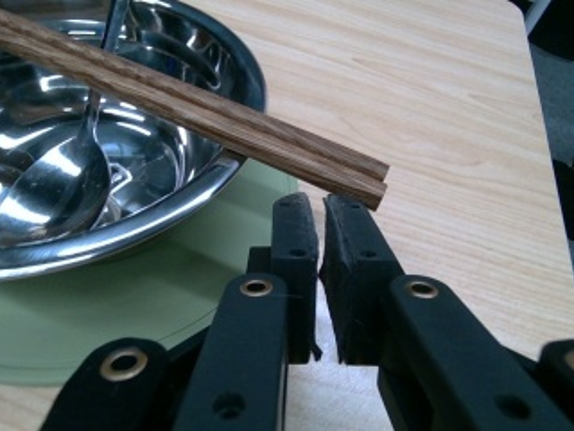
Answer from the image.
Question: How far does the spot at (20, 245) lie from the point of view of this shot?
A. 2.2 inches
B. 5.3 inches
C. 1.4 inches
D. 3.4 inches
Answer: D

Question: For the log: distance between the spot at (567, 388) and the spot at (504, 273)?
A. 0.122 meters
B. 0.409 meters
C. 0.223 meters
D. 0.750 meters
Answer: A

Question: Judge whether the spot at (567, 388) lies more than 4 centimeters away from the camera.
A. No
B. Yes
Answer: B

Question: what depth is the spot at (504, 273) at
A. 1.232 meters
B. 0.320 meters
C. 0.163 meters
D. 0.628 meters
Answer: C

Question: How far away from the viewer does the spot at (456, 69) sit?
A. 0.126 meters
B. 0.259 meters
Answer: B

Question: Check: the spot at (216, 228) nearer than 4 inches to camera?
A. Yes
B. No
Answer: B

